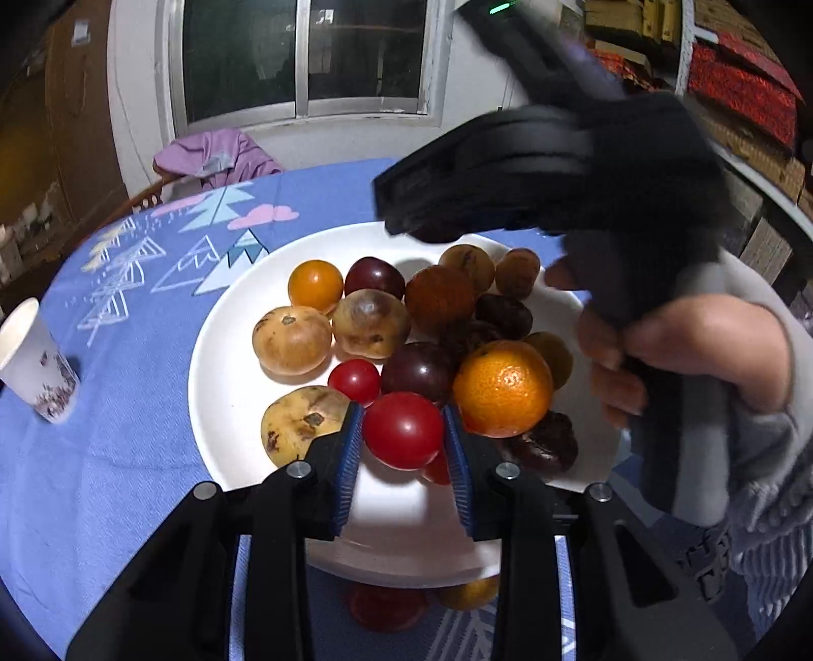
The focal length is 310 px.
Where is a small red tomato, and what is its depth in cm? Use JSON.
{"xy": [356, 377], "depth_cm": 15.2}
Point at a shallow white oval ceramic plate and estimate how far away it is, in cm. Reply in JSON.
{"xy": [402, 535], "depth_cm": 12.1}
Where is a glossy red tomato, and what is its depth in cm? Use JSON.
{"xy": [402, 427], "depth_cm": 10.8}
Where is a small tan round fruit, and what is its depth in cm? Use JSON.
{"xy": [311, 412], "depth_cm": 12.2}
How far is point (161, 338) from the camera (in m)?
0.198
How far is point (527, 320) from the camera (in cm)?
19.6
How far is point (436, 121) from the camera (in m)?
1.141
